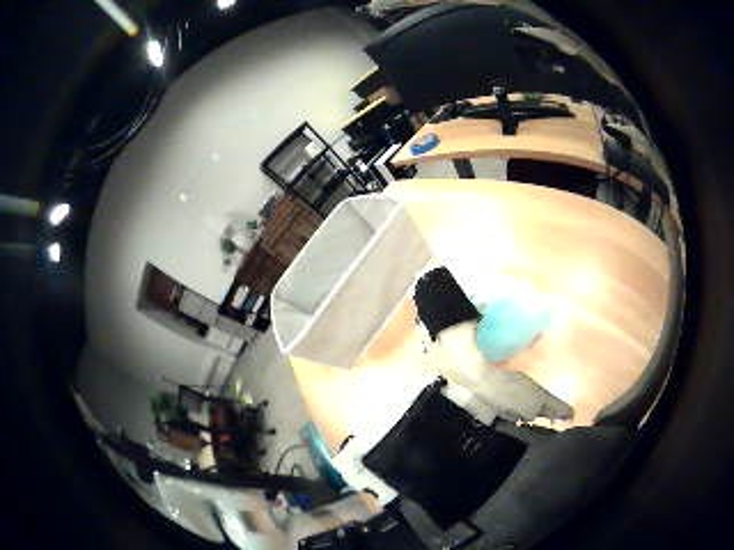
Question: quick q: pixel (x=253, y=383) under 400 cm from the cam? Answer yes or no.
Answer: Yes

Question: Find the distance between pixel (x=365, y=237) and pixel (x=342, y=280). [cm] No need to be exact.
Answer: 29 cm

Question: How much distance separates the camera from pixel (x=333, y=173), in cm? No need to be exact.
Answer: 256 cm

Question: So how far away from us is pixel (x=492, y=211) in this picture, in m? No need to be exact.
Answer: 0.33 m

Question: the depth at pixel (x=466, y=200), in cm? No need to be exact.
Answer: 40 cm

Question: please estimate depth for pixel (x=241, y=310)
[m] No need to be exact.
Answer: 2.37 m

